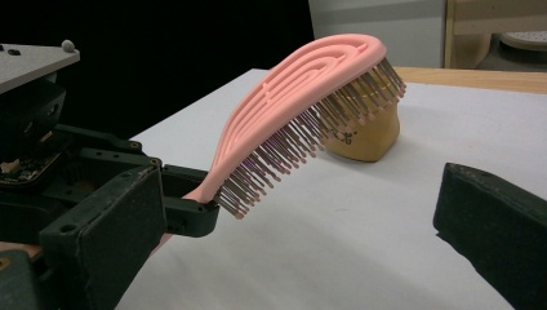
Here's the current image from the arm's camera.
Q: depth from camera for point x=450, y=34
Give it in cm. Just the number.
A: 121.5
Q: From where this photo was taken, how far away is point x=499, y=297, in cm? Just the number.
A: 16.5
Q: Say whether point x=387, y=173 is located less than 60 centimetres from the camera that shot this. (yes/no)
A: yes
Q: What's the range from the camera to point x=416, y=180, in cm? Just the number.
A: 25.5
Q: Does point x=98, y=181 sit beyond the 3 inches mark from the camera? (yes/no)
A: yes
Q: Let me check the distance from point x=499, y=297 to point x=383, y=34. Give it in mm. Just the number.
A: 1463
